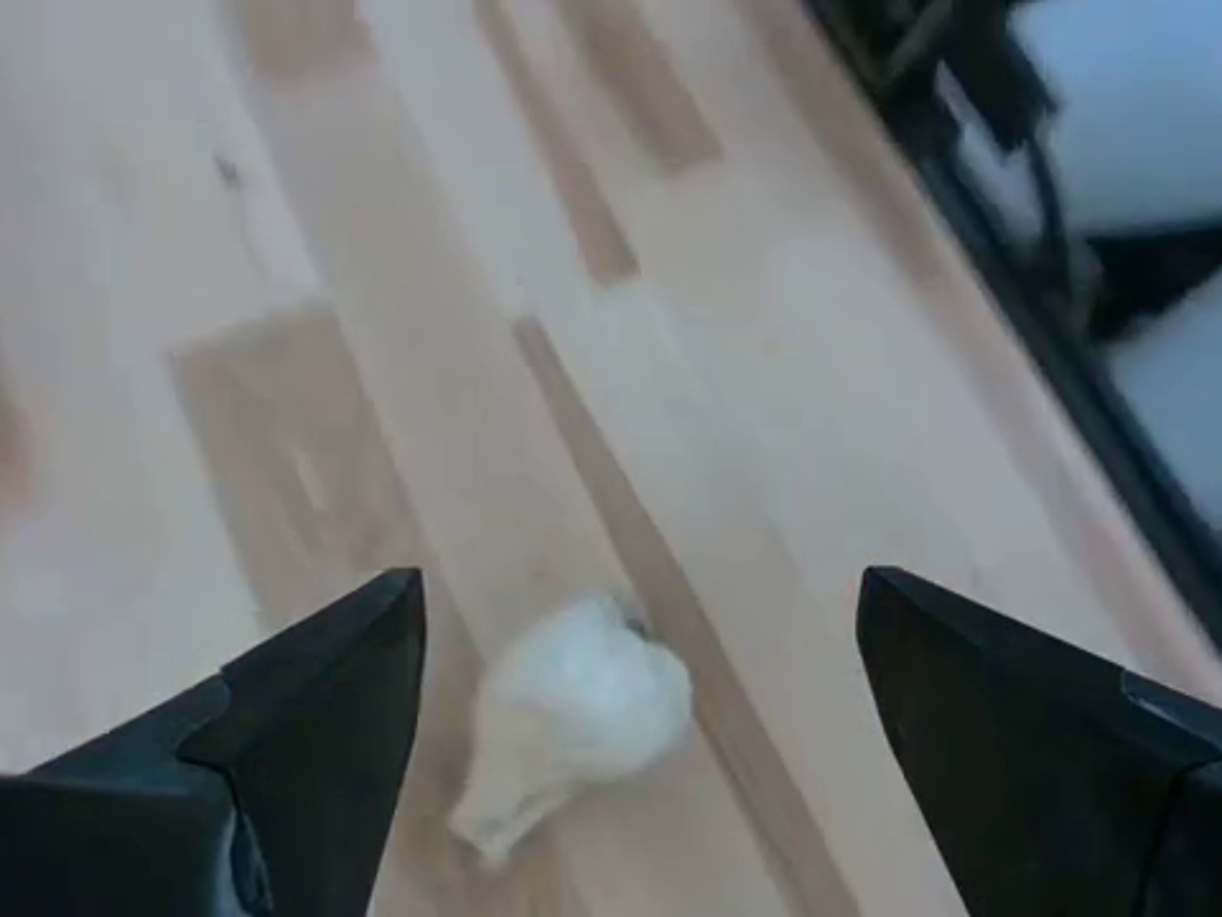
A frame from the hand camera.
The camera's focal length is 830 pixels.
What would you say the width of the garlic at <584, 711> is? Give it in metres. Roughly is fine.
approx. 0.03 metres
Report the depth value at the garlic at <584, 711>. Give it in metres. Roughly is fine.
approx. 0.17 metres
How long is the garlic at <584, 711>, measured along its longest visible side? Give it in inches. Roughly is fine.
approx. 2 inches
